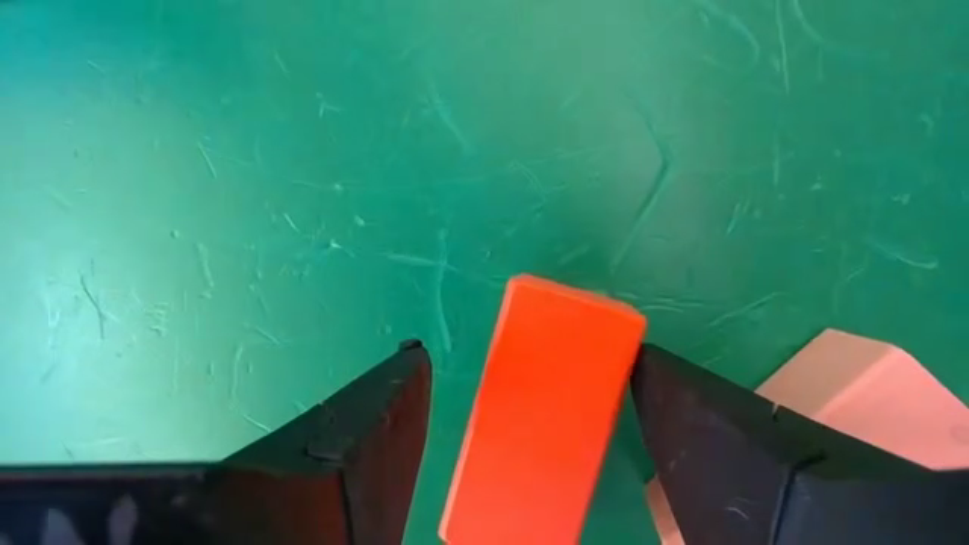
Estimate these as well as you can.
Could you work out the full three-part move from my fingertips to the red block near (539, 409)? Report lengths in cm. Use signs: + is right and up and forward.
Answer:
0.0, -0.5, -1.1
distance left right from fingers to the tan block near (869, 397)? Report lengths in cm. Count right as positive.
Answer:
6.3
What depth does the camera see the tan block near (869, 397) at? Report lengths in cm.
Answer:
9.3
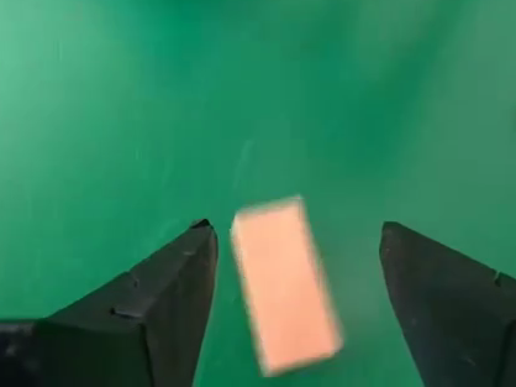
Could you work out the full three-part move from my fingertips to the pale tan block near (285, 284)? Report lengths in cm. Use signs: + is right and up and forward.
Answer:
-0.1, -4.5, 4.0
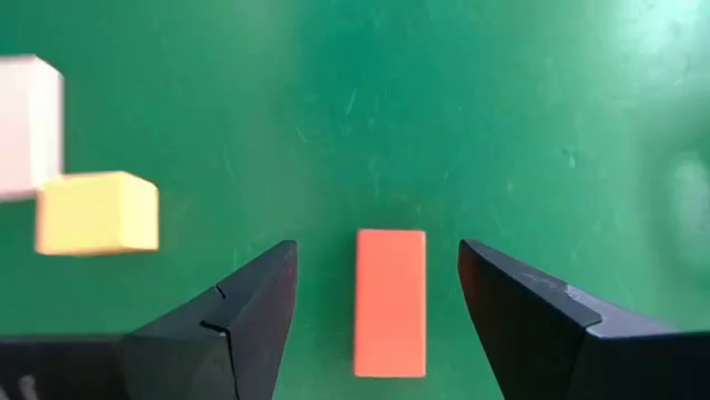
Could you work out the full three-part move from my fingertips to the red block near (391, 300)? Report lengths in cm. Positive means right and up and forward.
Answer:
0.5, -3.8, 2.9
